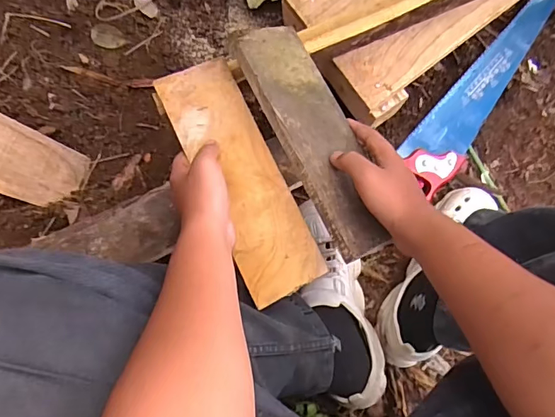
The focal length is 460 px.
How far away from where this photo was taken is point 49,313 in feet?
1.11

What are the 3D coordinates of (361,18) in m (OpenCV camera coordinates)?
(0.107, -0.240, 0.579)

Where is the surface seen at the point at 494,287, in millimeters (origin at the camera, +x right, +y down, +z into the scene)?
(155, 56, 321)

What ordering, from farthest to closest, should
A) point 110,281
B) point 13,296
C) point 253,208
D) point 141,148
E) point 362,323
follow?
1. point 141,148
2. point 362,323
3. point 253,208
4. point 110,281
5. point 13,296

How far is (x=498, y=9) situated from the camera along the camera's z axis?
63.1cm

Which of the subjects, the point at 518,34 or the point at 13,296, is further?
the point at 518,34

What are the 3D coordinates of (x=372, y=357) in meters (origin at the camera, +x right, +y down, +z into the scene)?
(0.124, 0.192, 0.591)

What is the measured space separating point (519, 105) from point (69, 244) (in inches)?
27.68

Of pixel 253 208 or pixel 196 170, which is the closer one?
pixel 196 170

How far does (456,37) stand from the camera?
2.023 ft

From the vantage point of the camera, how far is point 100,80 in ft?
2.23

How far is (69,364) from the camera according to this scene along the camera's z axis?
1.069ft

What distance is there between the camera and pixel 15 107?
638 millimetres

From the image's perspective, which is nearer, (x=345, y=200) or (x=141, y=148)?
(x=345, y=200)

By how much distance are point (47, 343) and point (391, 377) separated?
498 mm

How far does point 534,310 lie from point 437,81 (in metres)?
0.54

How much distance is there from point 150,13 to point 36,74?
18.5 centimetres

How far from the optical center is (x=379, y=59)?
0.62 m

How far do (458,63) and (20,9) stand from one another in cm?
65.6

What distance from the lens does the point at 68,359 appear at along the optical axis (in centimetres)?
32.7

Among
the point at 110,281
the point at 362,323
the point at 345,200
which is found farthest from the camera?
the point at 362,323

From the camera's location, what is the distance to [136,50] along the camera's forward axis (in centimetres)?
69.6

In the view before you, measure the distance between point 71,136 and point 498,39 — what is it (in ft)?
2.25
